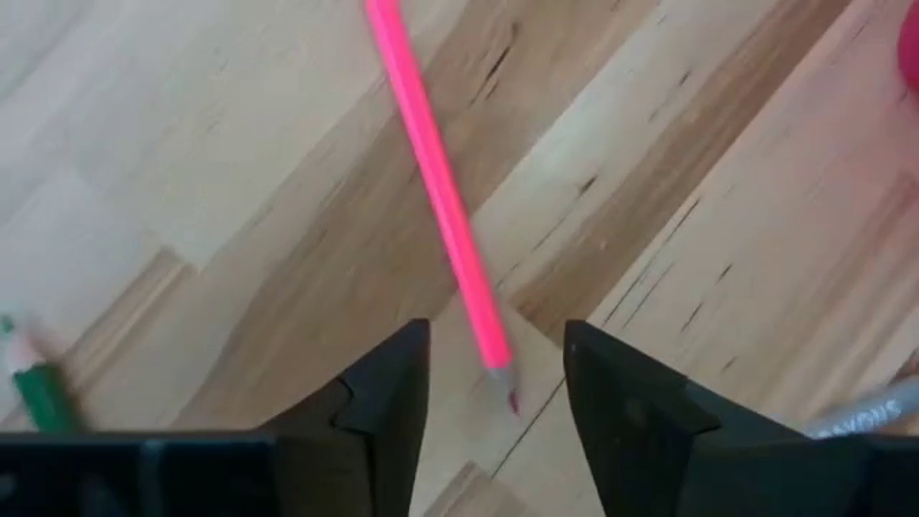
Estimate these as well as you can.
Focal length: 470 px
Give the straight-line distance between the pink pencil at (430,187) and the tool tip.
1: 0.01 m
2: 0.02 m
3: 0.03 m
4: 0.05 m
4
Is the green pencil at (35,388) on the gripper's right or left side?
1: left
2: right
1
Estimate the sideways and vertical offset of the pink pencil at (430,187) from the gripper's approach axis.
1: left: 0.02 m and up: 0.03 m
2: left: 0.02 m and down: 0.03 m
1
